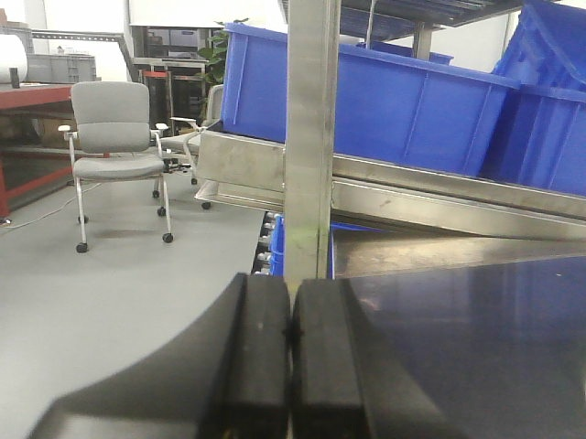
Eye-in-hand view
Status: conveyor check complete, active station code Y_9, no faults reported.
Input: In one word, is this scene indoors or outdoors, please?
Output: Indoors
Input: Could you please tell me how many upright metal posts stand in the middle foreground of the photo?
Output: There is one upright metal post in the middle foreground.
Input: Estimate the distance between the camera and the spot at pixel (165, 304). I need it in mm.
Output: 2033mm
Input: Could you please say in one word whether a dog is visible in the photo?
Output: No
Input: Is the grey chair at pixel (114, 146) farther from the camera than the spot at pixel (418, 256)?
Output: yes
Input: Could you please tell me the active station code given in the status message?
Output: The active station code is Y_9.
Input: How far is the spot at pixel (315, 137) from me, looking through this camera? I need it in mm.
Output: 585mm
